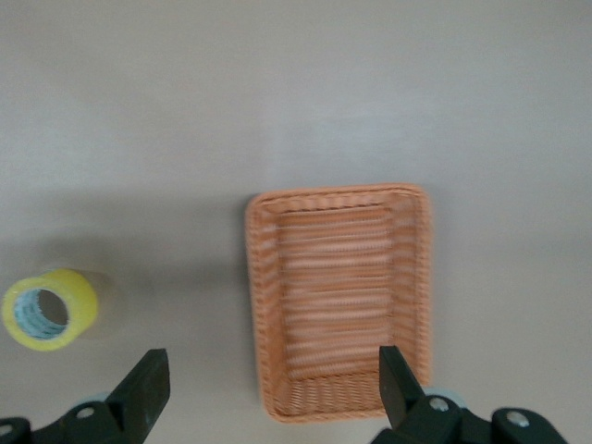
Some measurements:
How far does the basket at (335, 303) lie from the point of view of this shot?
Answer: The depth is 55.4 cm.
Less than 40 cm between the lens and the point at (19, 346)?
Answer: No
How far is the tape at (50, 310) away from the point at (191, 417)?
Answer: I'd say 27.9 cm.
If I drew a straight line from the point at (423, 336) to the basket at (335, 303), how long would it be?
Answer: Close to 13.4 cm.
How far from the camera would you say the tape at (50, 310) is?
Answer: Its depth is about 55.1 cm.
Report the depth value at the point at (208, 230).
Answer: About 53.7 cm from the camera.
